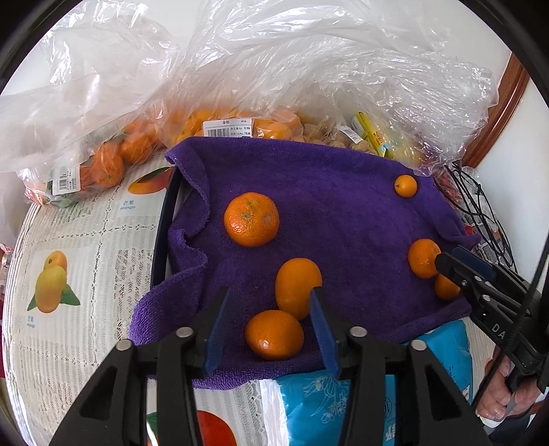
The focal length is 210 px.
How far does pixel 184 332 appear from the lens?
7.3 cm

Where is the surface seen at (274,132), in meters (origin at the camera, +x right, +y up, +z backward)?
(0.005, 0.116, -0.210)

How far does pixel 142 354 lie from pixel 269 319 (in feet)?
0.234

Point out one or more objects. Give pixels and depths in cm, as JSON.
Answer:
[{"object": "blue package", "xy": [326, 405], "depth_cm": 6.8}, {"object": "round orange", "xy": [275, 335], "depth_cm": 10.6}, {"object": "purple towel", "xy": [326, 206], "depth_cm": 21.0}, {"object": "large mandarin", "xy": [251, 220], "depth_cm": 14.8}, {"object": "small kumquat", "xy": [406, 185], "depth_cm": 23.6}]

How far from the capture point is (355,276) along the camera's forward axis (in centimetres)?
17.2

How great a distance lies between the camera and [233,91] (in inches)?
6.53

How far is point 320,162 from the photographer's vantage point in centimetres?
23.0

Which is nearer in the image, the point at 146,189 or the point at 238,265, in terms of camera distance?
the point at 238,265

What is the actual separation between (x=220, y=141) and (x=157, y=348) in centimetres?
19.1

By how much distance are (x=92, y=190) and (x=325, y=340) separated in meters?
0.257

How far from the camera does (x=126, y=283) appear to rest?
0.136 metres

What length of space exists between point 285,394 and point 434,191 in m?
0.298

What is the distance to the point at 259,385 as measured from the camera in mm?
117

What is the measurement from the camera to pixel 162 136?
19.6cm

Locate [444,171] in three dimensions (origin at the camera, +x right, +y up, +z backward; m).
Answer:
(0.305, 0.117, -0.261)

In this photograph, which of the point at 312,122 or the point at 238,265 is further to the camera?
the point at 312,122

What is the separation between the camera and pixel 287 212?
0.196 metres

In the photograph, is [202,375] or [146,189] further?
[146,189]
